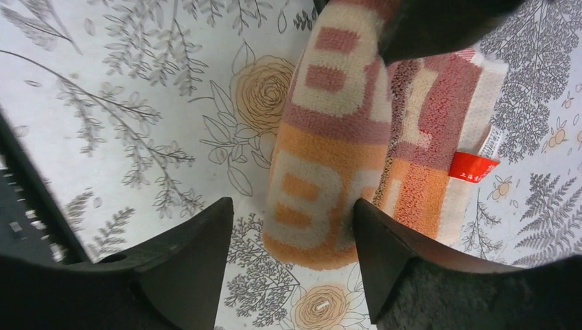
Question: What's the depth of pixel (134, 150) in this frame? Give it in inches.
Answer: Approximately 5.7 inches

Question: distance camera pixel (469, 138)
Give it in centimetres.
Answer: Approximately 17.5 centimetres

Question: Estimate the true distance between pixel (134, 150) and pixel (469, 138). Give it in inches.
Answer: Approximately 7.2 inches

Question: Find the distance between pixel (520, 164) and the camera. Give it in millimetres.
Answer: Approximately 224 millimetres

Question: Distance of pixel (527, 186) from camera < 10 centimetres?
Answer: No

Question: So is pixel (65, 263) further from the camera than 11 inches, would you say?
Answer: No

